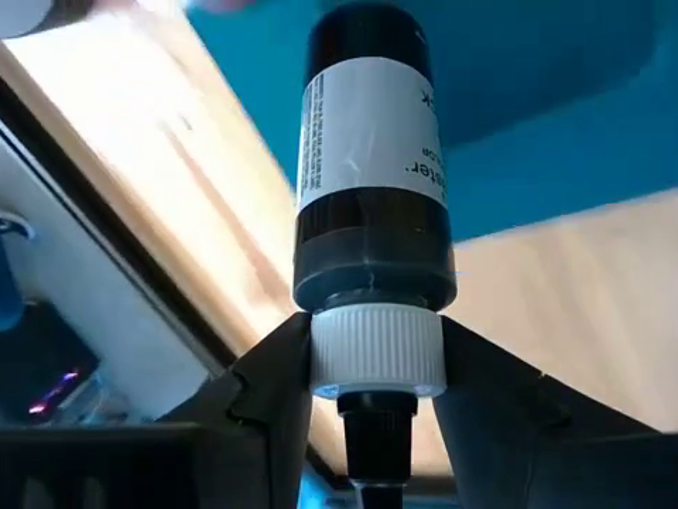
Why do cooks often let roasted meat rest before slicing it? Resting helps the meat keep more of its juices when it's cut.
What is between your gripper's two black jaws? A small bottle's cap
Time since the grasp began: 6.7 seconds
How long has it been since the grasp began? 6.7 seconds
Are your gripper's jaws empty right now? No, they are holding something.
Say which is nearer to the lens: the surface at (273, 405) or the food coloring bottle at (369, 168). The surface at (273, 405).
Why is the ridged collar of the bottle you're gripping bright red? The ridged collar isn't red; it's white.
